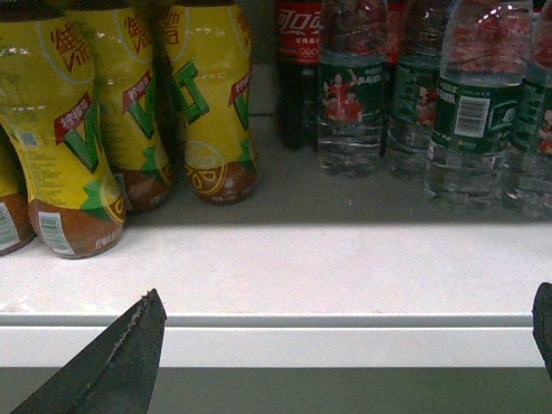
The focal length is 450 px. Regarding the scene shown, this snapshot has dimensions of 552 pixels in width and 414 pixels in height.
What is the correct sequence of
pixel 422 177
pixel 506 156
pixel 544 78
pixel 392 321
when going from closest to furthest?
pixel 392 321 < pixel 544 78 < pixel 506 156 < pixel 422 177

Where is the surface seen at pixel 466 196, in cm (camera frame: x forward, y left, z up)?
(38.5, -16.6, 0.9)

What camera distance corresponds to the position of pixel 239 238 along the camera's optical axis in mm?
374

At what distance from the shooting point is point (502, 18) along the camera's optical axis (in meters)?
0.32

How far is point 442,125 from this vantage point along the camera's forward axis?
36.9 centimetres

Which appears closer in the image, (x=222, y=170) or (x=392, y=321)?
(x=392, y=321)

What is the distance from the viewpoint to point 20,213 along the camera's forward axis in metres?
0.35

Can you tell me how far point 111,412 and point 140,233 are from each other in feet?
1.04

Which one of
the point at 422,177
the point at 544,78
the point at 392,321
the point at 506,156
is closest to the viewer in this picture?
the point at 392,321

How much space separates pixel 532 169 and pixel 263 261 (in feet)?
0.77

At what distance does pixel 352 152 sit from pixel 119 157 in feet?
0.71

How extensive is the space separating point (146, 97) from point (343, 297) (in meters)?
0.22

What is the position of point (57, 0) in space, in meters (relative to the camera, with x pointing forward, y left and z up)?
(0.320, 0.149, 0.142)

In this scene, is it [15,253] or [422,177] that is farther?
[422,177]

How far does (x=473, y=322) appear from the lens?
290 mm

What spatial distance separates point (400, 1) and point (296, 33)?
10.5 centimetres

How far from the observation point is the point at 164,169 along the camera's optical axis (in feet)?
1.34

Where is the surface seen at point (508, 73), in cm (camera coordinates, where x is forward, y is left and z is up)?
(33.2, -17.6, 10.2)

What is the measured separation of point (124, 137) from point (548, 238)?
0.35m

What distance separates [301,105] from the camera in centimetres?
48.8

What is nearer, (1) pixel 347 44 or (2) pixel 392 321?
(2) pixel 392 321

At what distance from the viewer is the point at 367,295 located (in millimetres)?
309

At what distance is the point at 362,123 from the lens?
0.43m
